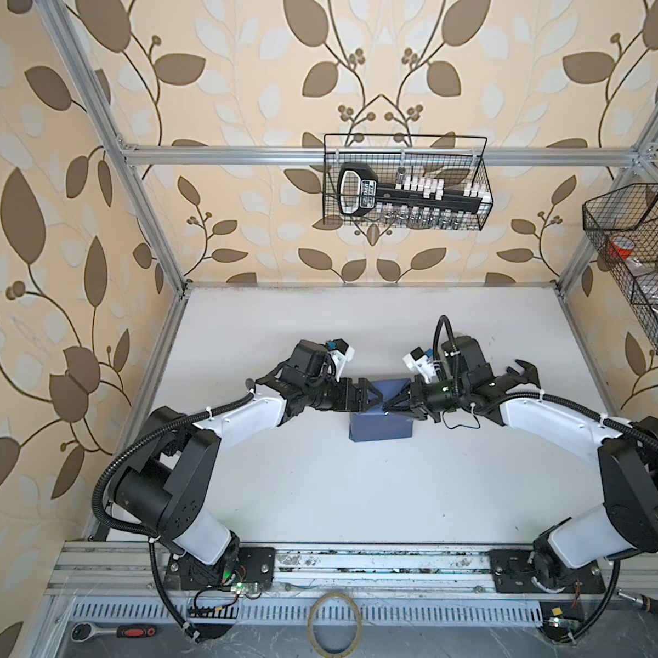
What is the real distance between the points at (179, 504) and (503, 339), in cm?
91.0
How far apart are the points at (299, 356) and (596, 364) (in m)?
0.86
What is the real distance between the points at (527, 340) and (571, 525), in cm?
58.0
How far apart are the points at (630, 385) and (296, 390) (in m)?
0.83
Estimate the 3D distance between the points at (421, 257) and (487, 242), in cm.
18.5
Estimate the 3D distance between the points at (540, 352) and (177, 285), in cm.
106.7
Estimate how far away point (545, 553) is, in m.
0.66
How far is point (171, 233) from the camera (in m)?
1.13
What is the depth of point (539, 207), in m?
1.06
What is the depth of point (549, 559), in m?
0.66
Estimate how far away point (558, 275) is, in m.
1.24
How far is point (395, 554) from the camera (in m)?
0.78
